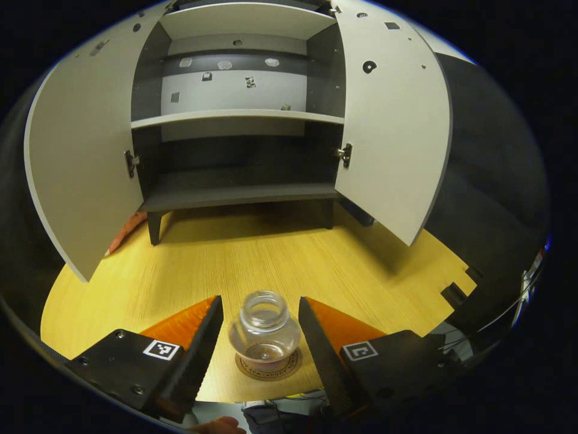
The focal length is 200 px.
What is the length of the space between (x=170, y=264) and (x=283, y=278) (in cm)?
22.6

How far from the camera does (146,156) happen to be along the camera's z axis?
0.32 metres

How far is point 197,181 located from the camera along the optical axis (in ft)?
1.36

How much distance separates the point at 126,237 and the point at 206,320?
0.46m

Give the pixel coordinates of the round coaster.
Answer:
[267,369]

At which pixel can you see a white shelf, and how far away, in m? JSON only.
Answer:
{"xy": [237, 114], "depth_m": 0.288}

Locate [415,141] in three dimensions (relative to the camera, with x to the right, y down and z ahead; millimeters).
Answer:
(183, -118, 209)

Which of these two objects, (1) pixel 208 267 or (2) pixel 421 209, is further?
(1) pixel 208 267

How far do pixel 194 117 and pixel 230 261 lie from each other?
31.3 cm

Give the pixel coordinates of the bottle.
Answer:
(264, 331)

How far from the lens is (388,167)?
270 mm

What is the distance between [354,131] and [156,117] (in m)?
0.37

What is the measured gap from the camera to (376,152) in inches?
11.36

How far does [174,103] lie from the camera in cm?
42.2

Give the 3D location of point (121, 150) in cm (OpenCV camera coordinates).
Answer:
(-26.5, -12.6, 20.4)

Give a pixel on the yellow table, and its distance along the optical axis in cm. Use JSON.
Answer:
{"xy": [252, 253], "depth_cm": 37.5}

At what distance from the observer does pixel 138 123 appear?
0.23 m

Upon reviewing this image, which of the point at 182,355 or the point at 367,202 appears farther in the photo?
the point at 367,202

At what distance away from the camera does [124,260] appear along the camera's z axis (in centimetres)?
30.3

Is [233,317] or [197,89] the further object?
[197,89]

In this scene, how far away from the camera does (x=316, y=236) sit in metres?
0.44
